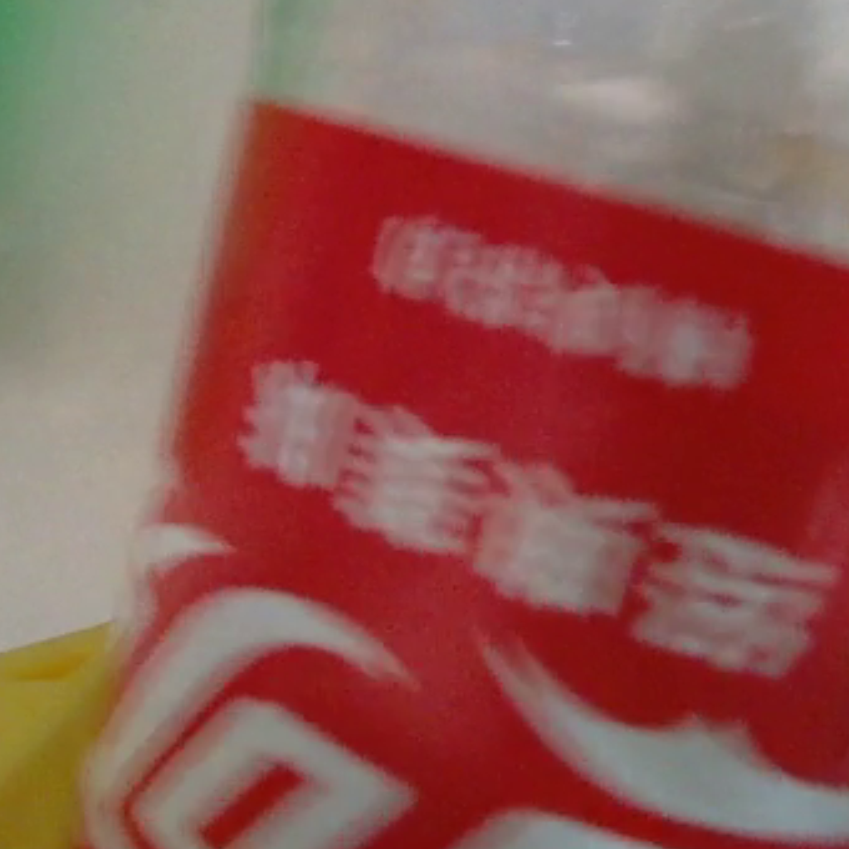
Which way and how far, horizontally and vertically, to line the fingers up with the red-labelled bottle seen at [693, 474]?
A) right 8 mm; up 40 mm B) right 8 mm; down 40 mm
A) right 8 mm; up 40 mm

